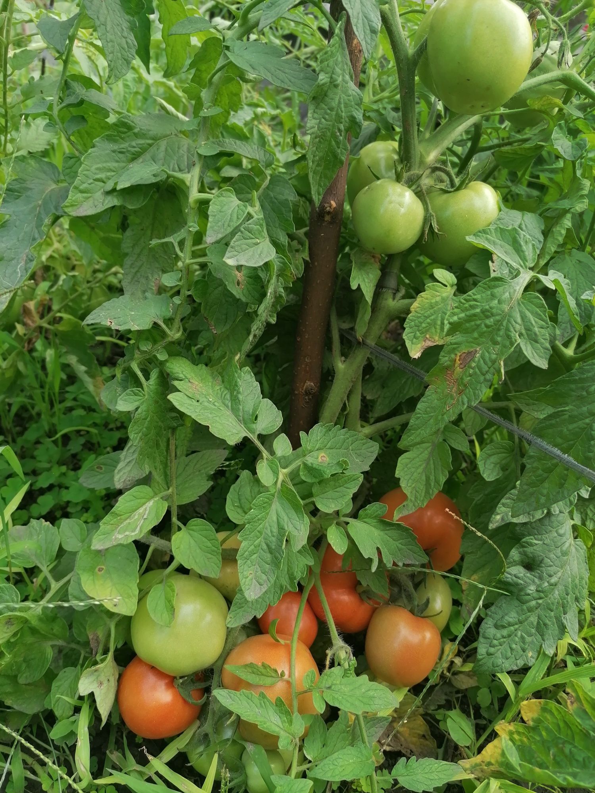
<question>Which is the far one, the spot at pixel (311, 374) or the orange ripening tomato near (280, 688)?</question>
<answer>From the camera's viewpoint, the farther of the spot at pixel (311, 374) and the orange ripening tomato near (280, 688) is the spot at pixel (311, 374).</answer>
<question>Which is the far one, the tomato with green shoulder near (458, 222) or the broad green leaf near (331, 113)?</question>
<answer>From the camera's viewpoint, the farther of the tomato with green shoulder near (458, 222) and the broad green leaf near (331, 113) is the tomato with green shoulder.</answer>
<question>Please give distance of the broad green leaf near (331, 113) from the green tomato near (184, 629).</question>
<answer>The actual distance between the broad green leaf near (331, 113) and the green tomato near (184, 629) is close to 34.0 centimeters.</answer>
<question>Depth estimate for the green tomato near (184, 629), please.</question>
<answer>The estimated depth of the green tomato near (184, 629) from the camera is 52.9 centimeters.</answer>
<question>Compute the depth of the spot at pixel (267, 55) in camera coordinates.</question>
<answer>The distance from the camera to the spot at pixel (267, 55) is 50.8 centimeters.</answer>
